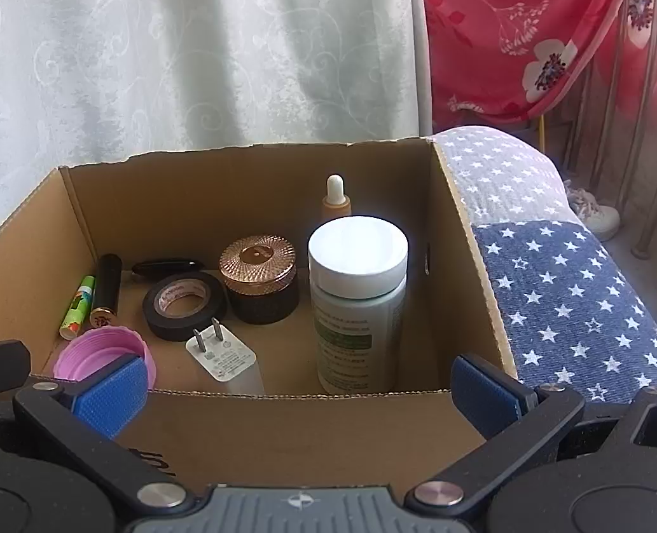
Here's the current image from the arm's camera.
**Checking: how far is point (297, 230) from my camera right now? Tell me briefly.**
Roughly 14.5 inches.

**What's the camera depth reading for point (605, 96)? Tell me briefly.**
Approximately 43.7 inches.

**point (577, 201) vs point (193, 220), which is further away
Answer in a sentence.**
Point (577, 201), it's more distant.

